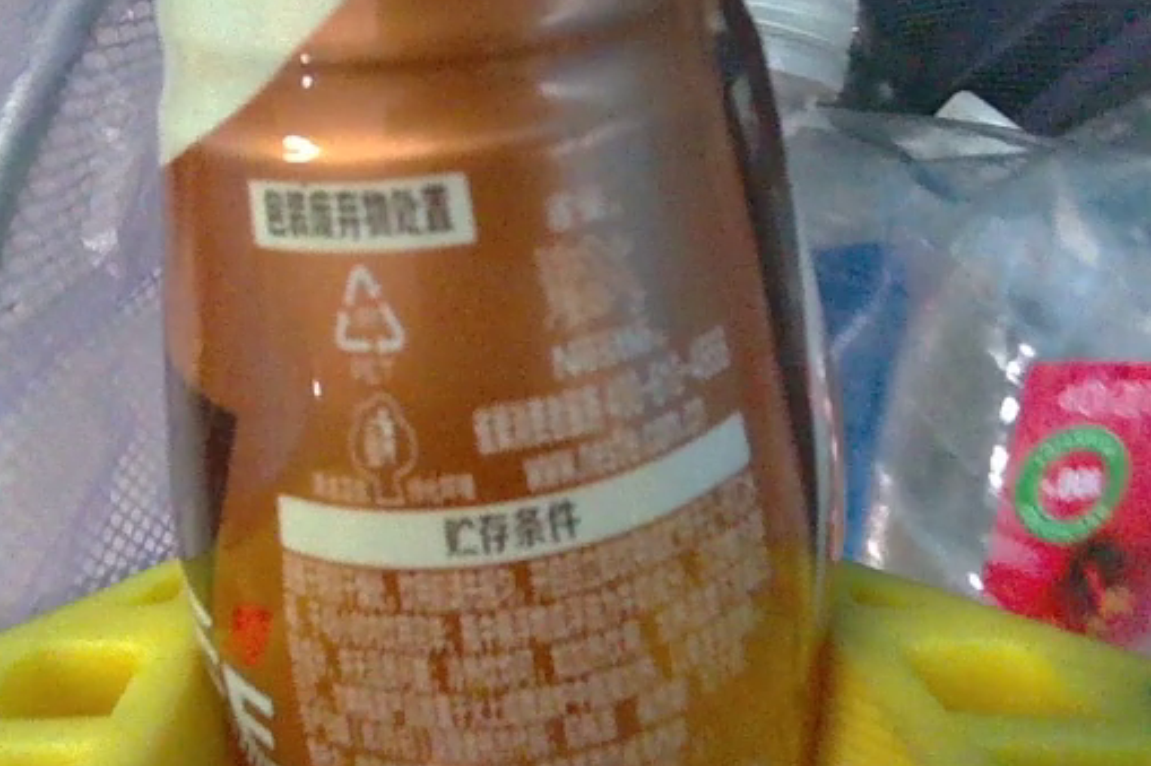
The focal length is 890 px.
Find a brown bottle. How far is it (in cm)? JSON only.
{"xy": [491, 475], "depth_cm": 5.5}
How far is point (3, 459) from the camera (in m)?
0.13
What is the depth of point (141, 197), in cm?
14.3
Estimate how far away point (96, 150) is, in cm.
13.3
